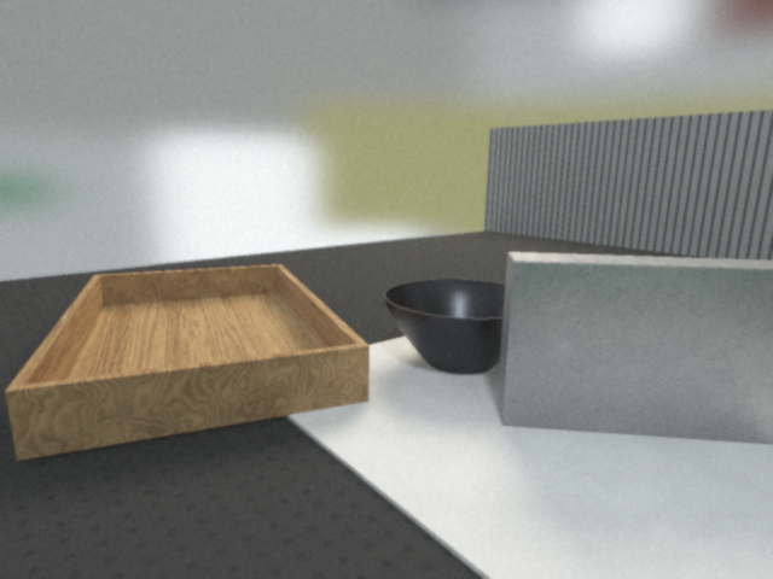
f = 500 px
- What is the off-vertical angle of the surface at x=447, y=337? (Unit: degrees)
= 30
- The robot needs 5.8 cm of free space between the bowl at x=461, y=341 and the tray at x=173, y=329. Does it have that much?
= no
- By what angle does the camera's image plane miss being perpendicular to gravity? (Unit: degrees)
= 77
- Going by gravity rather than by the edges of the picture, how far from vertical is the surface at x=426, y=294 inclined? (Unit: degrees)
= 27
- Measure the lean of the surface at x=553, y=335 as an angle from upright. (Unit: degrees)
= 0
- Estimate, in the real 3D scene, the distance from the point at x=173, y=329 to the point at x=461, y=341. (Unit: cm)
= 24.4
